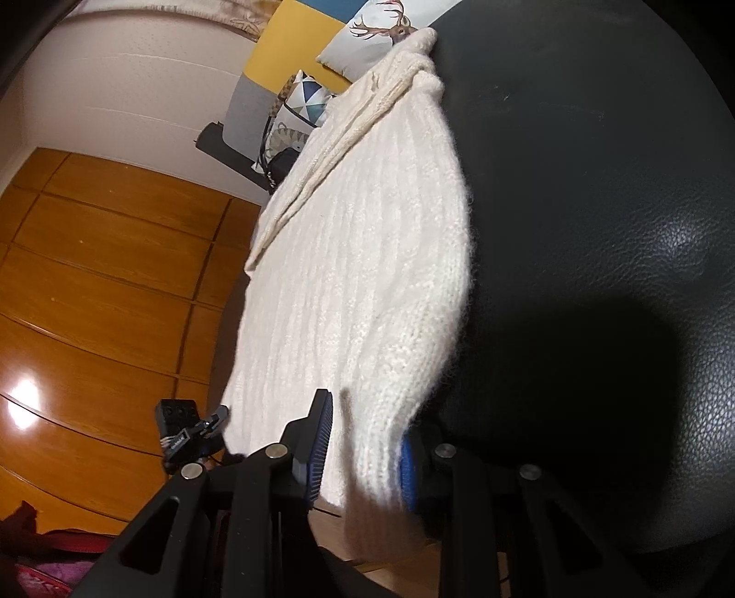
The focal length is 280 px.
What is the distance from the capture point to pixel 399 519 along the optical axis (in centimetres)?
9.4

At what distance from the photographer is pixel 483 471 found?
0.065m

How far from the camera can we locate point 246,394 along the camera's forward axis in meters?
0.315

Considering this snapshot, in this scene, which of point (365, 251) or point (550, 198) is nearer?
point (550, 198)

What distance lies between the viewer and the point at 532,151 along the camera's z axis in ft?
0.324

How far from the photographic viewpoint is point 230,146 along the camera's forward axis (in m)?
1.013

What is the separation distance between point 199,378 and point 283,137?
1.065m

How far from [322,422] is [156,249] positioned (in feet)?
5.034

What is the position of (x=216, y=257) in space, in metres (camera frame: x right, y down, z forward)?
(-0.772, -0.335, 1.346)

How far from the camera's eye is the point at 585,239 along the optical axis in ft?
0.249

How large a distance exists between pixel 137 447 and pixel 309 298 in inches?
50.01

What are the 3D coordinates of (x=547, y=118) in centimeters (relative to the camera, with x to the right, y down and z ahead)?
(9.2, -9.9, 9.0)

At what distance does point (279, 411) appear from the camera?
223mm

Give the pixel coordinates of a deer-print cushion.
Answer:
(377, 32)

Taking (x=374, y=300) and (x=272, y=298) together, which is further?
(x=272, y=298)

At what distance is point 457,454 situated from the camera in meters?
0.075

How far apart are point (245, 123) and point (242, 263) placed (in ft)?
2.457

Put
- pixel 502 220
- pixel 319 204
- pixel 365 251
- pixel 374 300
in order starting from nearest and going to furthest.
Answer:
1. pixel 502 220
2. pixel 374 300
3. pixel 365 251
4. pixel 319 204
